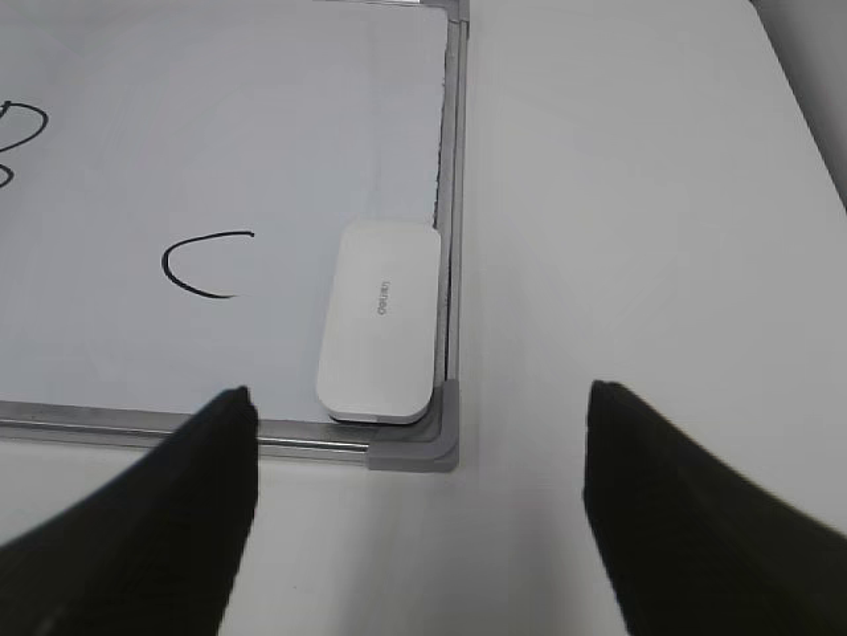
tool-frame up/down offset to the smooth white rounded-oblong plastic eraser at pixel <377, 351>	Down by 104 millimetres.
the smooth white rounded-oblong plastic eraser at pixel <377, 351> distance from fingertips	238 millimetres.
